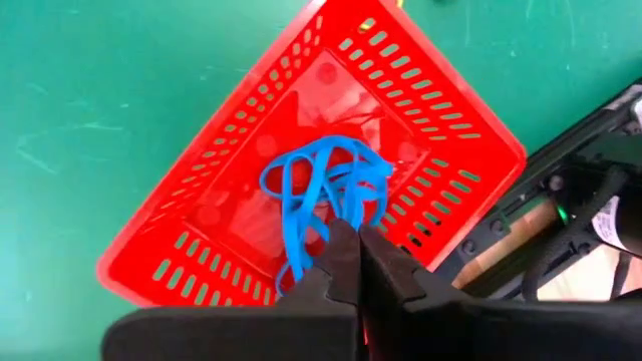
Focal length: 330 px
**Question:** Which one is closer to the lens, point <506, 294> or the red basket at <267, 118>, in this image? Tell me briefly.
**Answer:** Looks like the red basket at <267, 118>.

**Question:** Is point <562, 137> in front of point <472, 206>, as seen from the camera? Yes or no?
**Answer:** no

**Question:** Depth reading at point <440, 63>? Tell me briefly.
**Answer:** Somewhere near 13cm.

